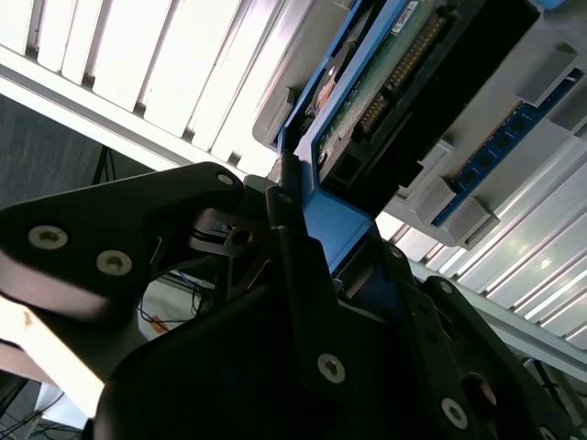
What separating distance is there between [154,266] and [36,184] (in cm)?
137.6

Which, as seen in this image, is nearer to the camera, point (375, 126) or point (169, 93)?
point (375, 126)

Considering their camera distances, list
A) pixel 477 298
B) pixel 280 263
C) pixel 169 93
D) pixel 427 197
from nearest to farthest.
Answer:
pixel 280 263, pixel 169 93, pixel 427 197, pixel 477 298

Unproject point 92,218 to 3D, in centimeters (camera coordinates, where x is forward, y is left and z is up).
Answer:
(7.5, 4.2, 0.0)

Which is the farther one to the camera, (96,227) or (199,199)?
(199,199)

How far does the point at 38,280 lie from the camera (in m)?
0.06

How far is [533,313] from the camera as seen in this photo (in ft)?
1.22

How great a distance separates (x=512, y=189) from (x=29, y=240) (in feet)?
1.04

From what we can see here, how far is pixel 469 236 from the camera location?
0.29 m

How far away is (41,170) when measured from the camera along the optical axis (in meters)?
1.16

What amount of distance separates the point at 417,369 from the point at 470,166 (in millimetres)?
236

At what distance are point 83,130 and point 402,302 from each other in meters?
0.28

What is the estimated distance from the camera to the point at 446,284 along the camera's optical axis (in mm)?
121

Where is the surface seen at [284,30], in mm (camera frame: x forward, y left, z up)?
(240, 5, 125)

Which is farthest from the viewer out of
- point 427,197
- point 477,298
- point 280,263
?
point 477,298

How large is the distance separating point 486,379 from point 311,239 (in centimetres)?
5.8

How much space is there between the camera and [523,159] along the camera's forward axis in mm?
275

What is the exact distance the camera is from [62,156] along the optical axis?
1.13m

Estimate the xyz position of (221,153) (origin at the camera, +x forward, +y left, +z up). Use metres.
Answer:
(0.288, 0.056, 0.051)

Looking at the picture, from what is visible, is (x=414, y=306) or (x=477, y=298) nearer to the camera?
(x=414, y=306)

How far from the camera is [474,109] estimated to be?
0.839 feet

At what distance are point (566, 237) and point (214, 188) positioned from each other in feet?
1.14

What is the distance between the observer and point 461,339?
0.10 metres
